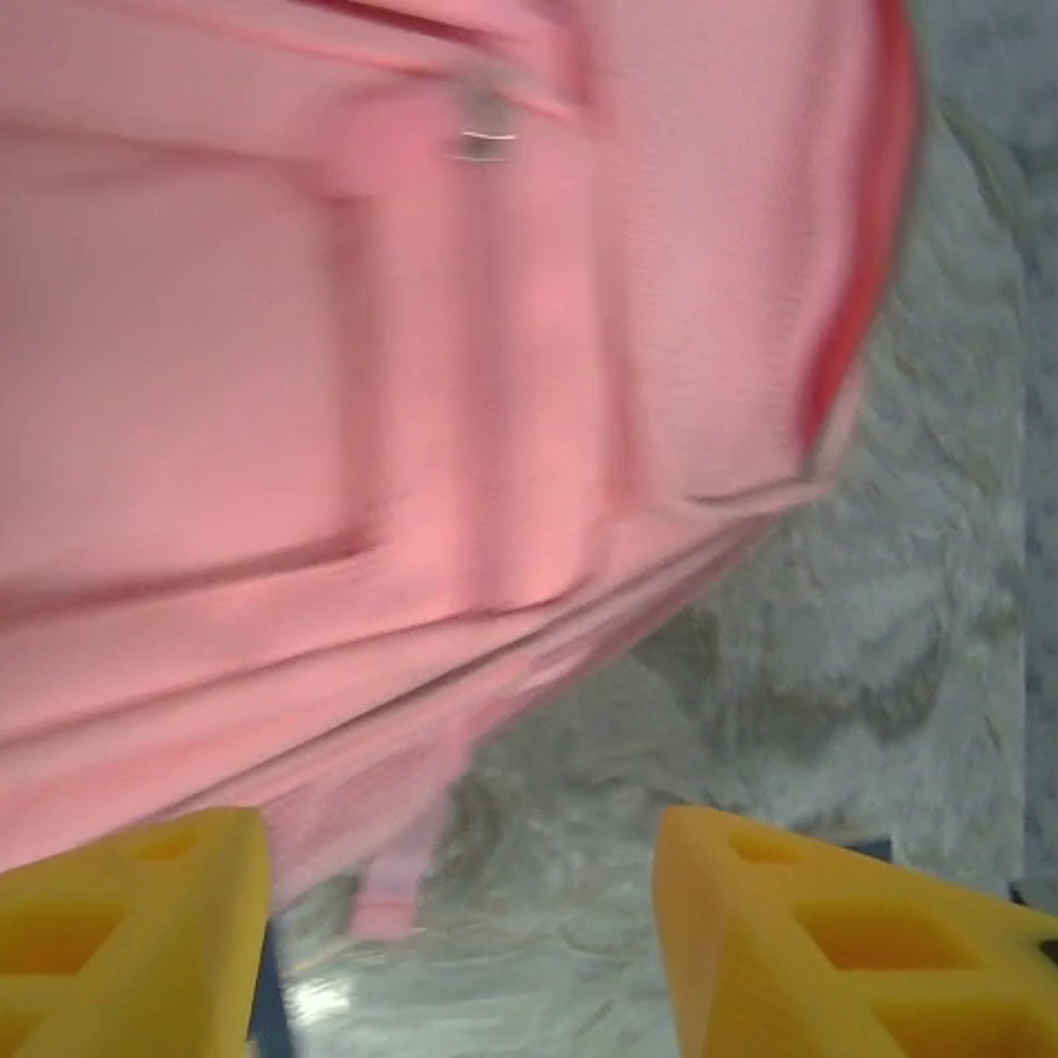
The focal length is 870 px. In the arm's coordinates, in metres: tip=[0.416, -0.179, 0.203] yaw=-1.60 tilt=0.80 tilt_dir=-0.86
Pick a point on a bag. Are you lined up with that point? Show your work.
Bag: pixel (247, 386)
Spot straight below the gripper: (216, 754)
Error right in the image: about 0.000 m
Error up in the image: about 0.062 m
Image right, in the arm's axes = (cos(yaw), sin(yaw)) = (cos(-1.60), sin(-1.60)) = (-0.029, -1.000)
Image up, in the arm's axes = (-sin(yaw), cos(yaw)) = (1.000, -0.029)
Move = error right * image right + error up * image up = 0.000 * (-0.029, -1.000) + 0.062 * (1.000, -0.029) = (0.062, -0.002) m
New position = tip + move = (0.416, -0.179) + (0.062, -0.002) = (0.478, -0.181) m
Length of the move = sqrt(0.062^2 + (-0.002)^2) = 0.062 m
Lined up (within 0.02 m)? 0.062 >= 0.02, so no
